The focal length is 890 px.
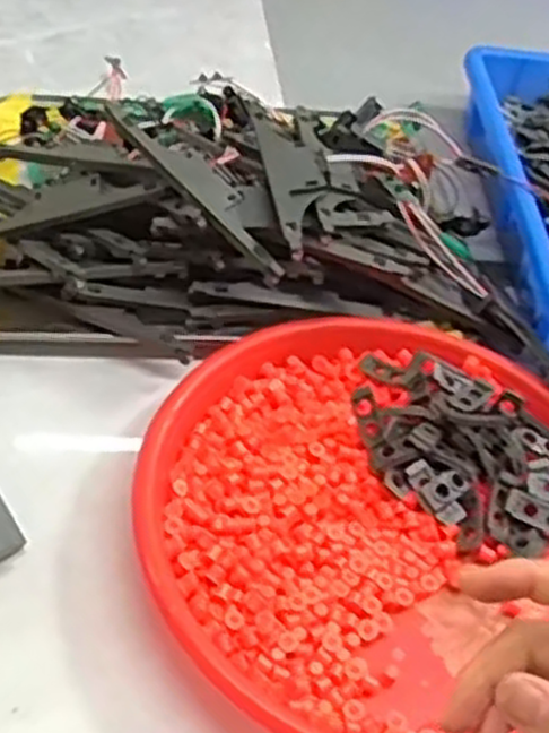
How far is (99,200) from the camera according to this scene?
0.512 metres

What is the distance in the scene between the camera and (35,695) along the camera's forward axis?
1.292 ft

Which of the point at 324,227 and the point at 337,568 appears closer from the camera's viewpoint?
the point at 337,568

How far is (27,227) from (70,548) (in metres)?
0.196

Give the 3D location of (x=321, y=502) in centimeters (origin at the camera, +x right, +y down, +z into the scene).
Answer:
(2.3, 6.9, 46.4)

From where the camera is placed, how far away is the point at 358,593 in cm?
43.9

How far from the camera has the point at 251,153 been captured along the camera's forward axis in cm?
56.7

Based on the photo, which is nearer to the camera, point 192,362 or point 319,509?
point 319,509

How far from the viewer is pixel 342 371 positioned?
532mm

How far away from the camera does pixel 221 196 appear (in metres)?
0.505

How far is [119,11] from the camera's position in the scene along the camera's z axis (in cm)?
82.0

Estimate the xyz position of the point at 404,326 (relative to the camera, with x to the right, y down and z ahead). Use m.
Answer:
(0.078, -0.025, 0.544)

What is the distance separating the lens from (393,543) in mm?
461

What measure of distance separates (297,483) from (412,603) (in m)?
0.080

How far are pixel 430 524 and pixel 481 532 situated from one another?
0.084ft

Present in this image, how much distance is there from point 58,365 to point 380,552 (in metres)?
0.216

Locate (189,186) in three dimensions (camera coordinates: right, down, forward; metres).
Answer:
(-0.048, -0.102, 0.491)

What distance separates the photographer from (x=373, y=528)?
1.521 ft

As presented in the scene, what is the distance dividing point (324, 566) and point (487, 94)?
1.399 feet

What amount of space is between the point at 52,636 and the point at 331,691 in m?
0.129

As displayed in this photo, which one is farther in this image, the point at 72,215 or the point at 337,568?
the point at 72,215
